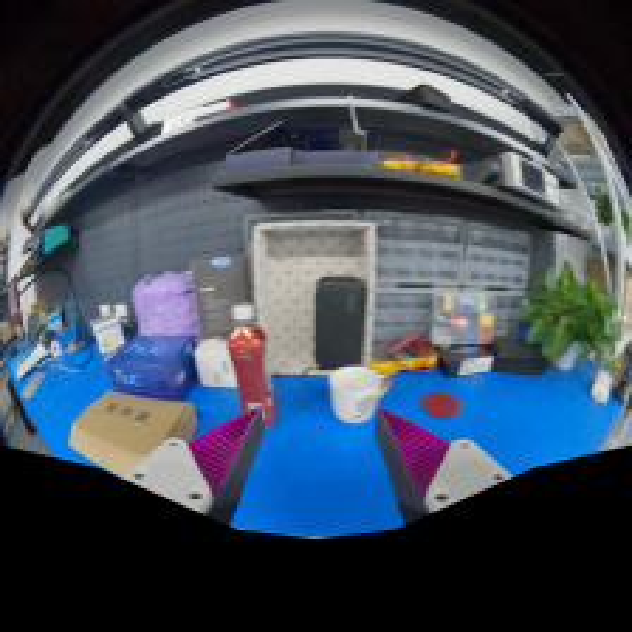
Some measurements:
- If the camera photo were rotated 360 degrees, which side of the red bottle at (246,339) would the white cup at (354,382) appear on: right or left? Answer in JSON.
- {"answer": "right"}
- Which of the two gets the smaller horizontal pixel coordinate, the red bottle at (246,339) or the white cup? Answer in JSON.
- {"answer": "the red bottle"}
